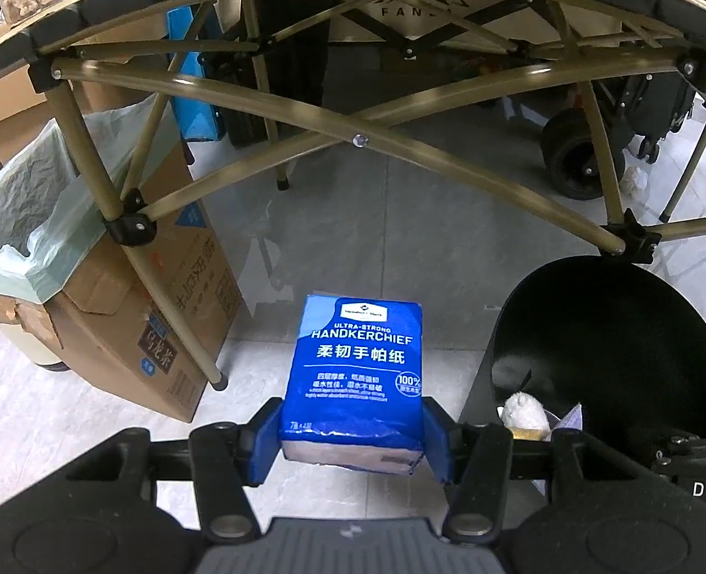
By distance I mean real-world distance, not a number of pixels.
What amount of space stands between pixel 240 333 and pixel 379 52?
955mm

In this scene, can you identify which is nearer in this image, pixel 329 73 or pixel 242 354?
pixel 242 354

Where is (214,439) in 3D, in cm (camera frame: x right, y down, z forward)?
(-3.3, 3.6, 8.9)

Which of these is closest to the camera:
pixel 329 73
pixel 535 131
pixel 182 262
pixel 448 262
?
pixel 182 262

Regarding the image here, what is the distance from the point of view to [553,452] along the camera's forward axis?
8.0cm

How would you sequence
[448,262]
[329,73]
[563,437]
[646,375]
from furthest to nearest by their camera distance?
[329,73]
[448,262]
[646,375]
[563,437]

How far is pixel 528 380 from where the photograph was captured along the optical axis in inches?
17.39

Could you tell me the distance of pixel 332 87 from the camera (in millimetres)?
1046

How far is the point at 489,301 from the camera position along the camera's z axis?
0.595 metres

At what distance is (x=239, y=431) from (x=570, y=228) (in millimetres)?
233

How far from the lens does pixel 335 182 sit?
0.784m

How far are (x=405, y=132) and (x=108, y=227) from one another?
74.0cm

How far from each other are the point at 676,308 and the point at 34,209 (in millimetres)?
684

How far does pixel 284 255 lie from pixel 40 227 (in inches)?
17.82

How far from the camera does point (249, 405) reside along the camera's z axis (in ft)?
1.694

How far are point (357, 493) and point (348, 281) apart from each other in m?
0.317

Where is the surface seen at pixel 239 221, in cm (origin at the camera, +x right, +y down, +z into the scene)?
(-21.0, -12.3, 73.3)

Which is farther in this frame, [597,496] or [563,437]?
[563,437]

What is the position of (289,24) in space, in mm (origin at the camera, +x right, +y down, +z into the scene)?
(-96, -403, 528)

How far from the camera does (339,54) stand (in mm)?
1204

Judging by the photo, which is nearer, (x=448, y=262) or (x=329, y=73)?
(x=448, y=262)

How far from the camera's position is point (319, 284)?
2.077ft

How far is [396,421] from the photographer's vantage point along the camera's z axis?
0.437 feet
